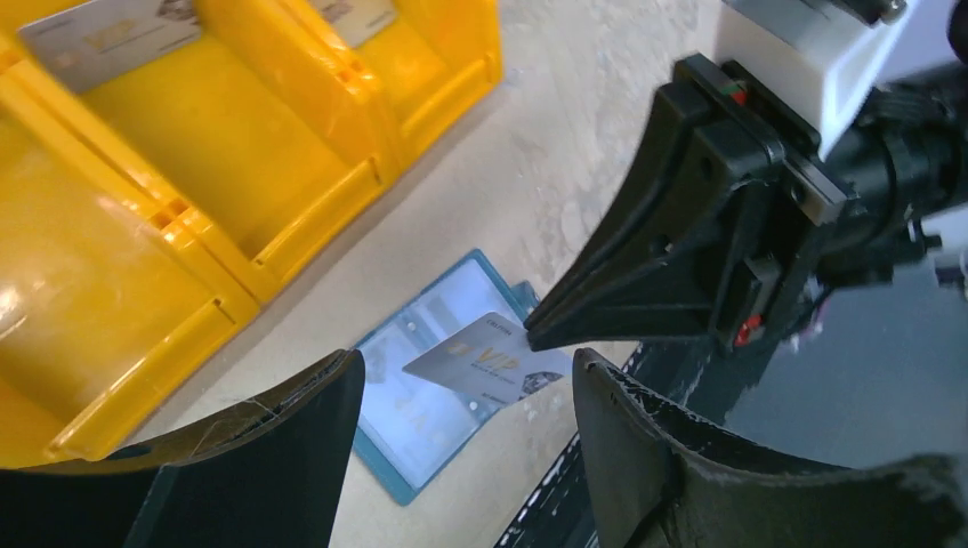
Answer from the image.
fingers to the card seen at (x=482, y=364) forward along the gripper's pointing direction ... 4.4 cm.
